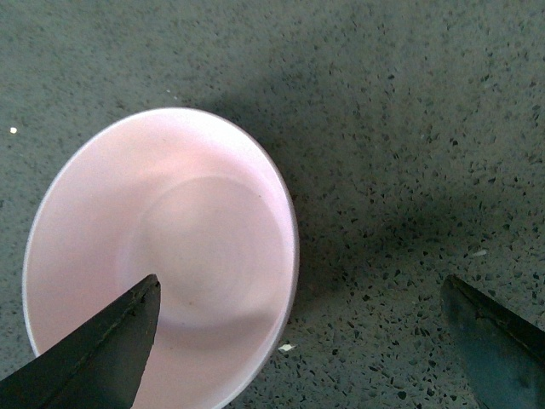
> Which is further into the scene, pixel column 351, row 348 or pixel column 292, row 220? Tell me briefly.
Pixel column 351, row 348, I'd say.
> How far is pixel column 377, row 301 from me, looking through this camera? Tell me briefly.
Estimated at 13.8 centimetres.
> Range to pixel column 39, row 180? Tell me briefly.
21.1 centimetres, roughly.
